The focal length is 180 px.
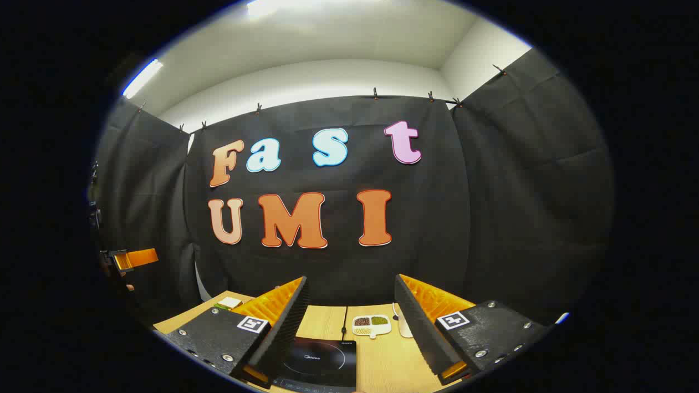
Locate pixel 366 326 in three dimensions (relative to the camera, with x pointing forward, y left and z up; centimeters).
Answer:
(51.1, -6.7, -57.9)

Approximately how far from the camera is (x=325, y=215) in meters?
0.804

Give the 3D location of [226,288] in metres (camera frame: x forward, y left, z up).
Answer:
(0.761, 0.780, -0.656)

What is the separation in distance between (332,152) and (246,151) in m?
0.506

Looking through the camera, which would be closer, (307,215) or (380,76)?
(307,215)

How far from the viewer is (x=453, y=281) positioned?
738 mm

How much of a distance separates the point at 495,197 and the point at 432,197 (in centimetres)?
36.2

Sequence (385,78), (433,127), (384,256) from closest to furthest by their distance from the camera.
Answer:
(384,256) < (433,127) < (385,78)

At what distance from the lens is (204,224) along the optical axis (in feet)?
2.624

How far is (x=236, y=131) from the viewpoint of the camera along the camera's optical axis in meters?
0.879

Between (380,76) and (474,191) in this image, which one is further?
(380,76)

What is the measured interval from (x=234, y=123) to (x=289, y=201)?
761 mm

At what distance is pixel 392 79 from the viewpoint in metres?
0.984

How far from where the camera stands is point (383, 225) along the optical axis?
793 mm

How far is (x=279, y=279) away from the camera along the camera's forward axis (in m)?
0.771

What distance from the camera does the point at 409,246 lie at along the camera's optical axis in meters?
0.778

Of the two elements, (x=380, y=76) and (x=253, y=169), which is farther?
(x=380, y=76)

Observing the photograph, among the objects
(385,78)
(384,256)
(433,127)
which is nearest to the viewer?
(384,256)

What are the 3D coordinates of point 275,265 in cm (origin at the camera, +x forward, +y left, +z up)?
(78.0, 38.1, -40.1)

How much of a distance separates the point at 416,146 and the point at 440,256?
657mm

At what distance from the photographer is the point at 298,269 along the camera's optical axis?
0.776 m

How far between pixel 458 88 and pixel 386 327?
1726 mm

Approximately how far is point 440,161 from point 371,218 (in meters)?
0.508
